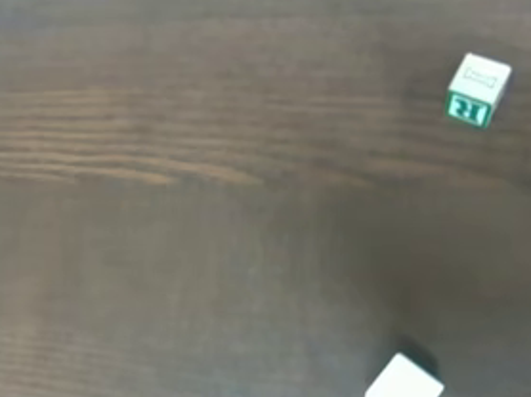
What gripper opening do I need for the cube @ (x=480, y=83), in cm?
Around 3.0 cm.

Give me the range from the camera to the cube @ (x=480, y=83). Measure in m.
Around 0.386 m.

